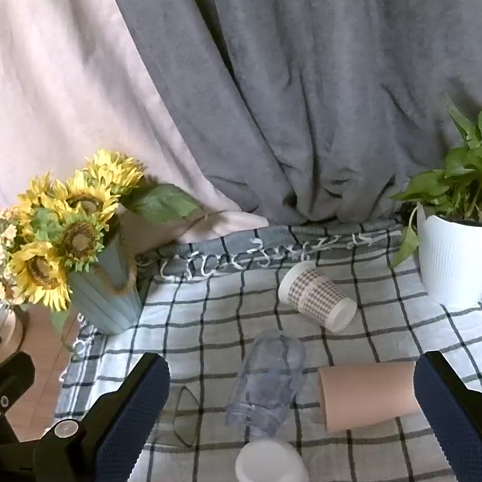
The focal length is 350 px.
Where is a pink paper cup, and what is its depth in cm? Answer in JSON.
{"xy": [369, 397], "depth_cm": 32.2}
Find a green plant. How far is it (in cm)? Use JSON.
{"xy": [463, 257], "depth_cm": 39.5}
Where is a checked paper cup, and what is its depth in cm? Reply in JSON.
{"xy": [318, 295], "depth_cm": 45.2}
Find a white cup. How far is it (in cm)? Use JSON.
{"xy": [272, 472], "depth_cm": 27.4}
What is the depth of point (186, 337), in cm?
49.6
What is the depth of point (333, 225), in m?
0.601
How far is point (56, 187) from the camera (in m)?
0.388
